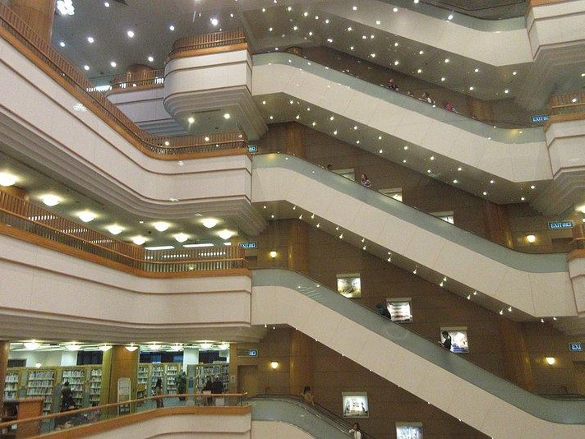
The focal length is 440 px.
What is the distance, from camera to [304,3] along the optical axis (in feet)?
52.9

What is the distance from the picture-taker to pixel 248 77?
52.4 ft

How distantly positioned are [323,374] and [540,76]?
12565mm

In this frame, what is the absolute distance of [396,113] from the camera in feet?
48.4

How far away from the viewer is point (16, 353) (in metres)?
18.1

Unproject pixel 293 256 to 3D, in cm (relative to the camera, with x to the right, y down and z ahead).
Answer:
(4, 138, 1655)

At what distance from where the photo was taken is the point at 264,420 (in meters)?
12.9

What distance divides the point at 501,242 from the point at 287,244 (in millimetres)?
7612

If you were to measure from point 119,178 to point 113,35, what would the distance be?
9038mm

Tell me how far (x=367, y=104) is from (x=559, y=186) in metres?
6.45

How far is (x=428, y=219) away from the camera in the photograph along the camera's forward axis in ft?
43.4

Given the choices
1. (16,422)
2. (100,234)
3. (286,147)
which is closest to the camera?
(16,422)

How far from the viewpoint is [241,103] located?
53.1ft

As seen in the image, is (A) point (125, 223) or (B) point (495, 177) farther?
(A) point (125, 223)

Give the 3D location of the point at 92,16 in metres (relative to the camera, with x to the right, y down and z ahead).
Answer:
(-8.02, -8.15, 17.50)

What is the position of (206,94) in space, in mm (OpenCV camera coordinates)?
(-3113, -4509, 15862)

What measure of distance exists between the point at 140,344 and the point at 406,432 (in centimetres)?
960

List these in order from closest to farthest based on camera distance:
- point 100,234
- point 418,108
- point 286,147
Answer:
1. point 100,234
2. point 418,108
3. point 286,147

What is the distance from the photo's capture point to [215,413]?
41.9ft

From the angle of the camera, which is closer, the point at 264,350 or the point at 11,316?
the point at 11,316

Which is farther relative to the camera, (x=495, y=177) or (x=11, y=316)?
(x=495, y=177)

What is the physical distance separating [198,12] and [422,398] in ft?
52.4

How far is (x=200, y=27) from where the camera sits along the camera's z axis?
1854cm
